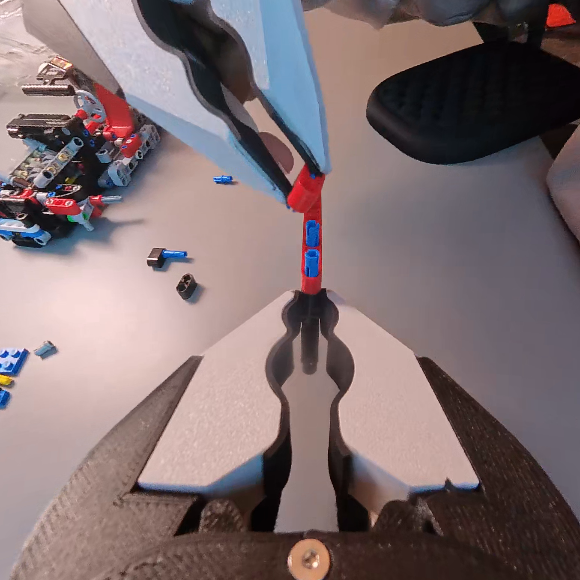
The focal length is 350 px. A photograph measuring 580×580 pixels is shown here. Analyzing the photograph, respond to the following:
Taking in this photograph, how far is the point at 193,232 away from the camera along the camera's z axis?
267 mm

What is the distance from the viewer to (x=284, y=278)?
0.748 feet

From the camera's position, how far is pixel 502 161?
0.268 metres

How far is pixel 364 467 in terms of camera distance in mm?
63

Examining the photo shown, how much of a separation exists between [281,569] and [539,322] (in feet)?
0.644

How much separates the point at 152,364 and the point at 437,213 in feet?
0.696

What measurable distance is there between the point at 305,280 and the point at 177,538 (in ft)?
0.282

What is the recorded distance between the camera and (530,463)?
0.062m

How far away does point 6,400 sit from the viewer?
0.656 feet

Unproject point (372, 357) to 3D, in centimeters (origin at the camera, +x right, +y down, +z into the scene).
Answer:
(2.3, 2.0, 9.3)

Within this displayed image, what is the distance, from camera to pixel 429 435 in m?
0.069

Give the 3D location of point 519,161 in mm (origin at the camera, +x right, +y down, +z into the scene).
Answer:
(178, -95, 265)

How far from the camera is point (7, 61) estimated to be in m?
0.382

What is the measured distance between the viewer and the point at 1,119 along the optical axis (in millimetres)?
424

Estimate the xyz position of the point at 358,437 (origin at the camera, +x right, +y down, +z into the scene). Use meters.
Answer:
(0.015, 0.032, 0.069)
